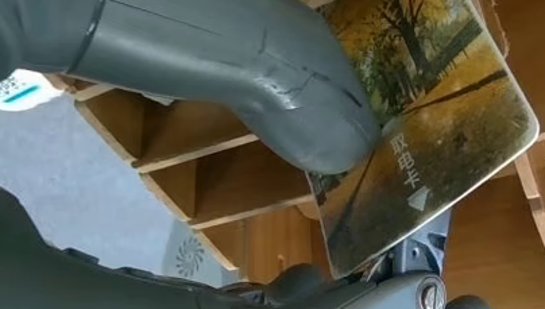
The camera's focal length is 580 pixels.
Question: So how far away from us is pixel (510, 282) in this picture?
Answer: 206 mm

Question: what is distance of pixel (507, 232) to the camera
Answer: 215 mm

Question: i need the depth for pixel (484, 224)
Answer: 223 mm

Question: the depth at pixel (213, 239)?
Answer: 199 mm

Question: How far is pixel (484, 224) to pixel (510, 282)?
Answer: 27 mm

Question: Not the pixel distance, the real one: how far is pixel (507, 232) from pixel (213, 239)?
Answer: 111 mm

